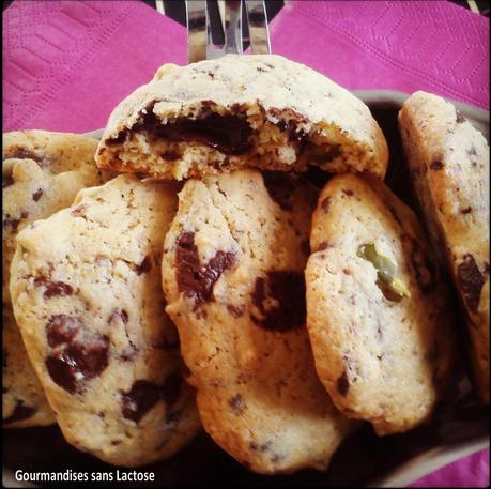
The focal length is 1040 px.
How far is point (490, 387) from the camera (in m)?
0.23
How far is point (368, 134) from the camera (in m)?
0.24
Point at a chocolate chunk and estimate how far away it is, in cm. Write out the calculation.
Location: (202, 131)
Opposite edges: (137, 124), (248, 136)
Size in pixels = √((248 − 137)² + (136 − 124)²) = 112 px
Physical size ≈ 2.5 cm
Depth = focal length × physical size ÷ size in pixels = 1040 × 2.5 ÷ 112 = 23.2 cm
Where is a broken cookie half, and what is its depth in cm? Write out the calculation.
Location: (242, 121)
Opposite edges: (107, 125), (374, 121)
Size in pixels = √((374 − 107)² + (125 − 121)²) = 267 px
Physical size ≈ 6.0 cm
Depth = focal length × physical size ÷ size in pixels = 1040 × 6.0 ÷ 267 = 23.4 cm
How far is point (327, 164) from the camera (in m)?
0.24
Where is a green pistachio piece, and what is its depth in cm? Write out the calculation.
Location: (384, 273)
Opposite edges: (365, 243), (401, 299)
Size in pixels = √((401 − 365)² + (299 − 243)²) = 67 px
Physical size ≈ 1.5 cm
Depth = focal length × physical size ÷ size in pixels = 1040 × 1.5 ÷ 67 = 23.3 cm
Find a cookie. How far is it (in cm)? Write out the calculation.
Location: (250, 318)
Opposite edges: (223, 174), (278, 472)
Size in pixels = √((278 − 223)² + (472 − 174)²) = 303 px
Physical size ≈ 6.8 cm
Depth = focal length × physical size ÷ size in pixels = 1040 × 6.8 ÷ 303 = 23.3 cm
